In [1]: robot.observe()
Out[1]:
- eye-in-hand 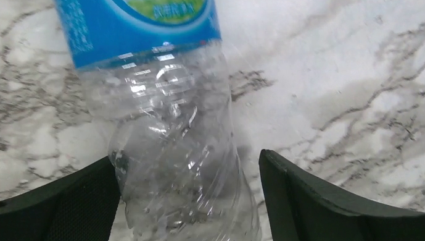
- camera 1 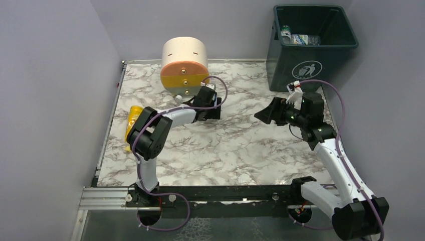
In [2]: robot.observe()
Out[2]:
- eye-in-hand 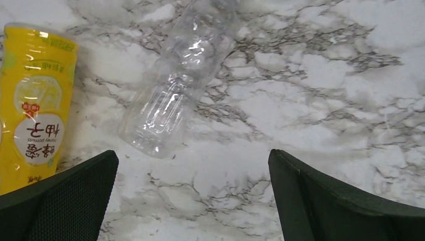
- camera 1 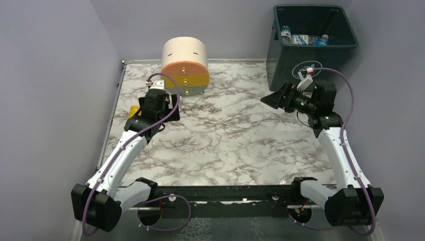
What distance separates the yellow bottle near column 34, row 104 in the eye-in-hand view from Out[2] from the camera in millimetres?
About 251 millimetres.
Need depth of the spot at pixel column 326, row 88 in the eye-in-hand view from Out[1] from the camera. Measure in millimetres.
Somewhere near 170 millimetres.
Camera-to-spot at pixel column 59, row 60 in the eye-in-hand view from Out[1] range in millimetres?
138 millimetres from the camera.
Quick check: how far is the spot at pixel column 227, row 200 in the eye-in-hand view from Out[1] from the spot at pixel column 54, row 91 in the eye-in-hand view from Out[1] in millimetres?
Around 116 millimetres, point to point.
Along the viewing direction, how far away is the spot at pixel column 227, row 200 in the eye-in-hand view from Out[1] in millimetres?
Maybe 163 millimetres.
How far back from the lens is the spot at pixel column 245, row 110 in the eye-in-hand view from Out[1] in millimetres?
The depth is 162 millimetres.
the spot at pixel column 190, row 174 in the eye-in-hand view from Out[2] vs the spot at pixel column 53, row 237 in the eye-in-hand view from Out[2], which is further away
The spot at pixel column 190, row 174 in the eye-in-hand view from Out[2], by depth.
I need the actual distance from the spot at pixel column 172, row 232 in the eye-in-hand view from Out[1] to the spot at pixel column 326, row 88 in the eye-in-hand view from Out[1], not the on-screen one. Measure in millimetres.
They're about 131 millimetres apart.
